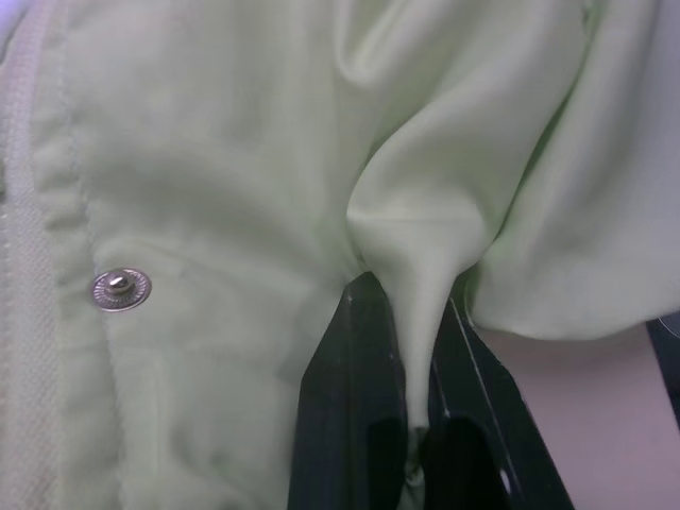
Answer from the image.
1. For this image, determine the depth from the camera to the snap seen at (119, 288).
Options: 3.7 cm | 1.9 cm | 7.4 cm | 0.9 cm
7.4 cm
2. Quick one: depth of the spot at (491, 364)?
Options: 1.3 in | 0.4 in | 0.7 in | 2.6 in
2.6 in
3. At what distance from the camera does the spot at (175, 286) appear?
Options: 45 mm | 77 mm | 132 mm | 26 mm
77 mm
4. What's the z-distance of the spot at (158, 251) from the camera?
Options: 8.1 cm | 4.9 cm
8.1 cm
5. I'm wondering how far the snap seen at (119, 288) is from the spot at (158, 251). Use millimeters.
10 mm
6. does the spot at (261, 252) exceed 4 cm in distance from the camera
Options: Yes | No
Yes
